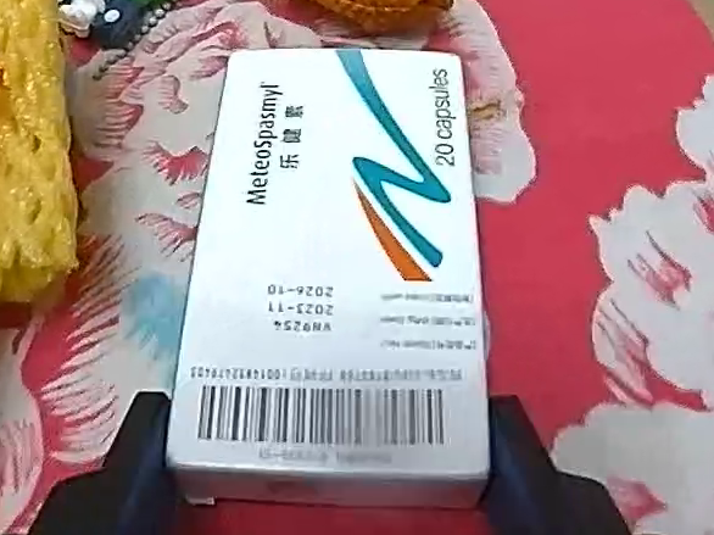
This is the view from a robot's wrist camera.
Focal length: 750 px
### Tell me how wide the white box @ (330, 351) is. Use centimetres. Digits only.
4.8

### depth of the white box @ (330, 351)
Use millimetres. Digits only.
117

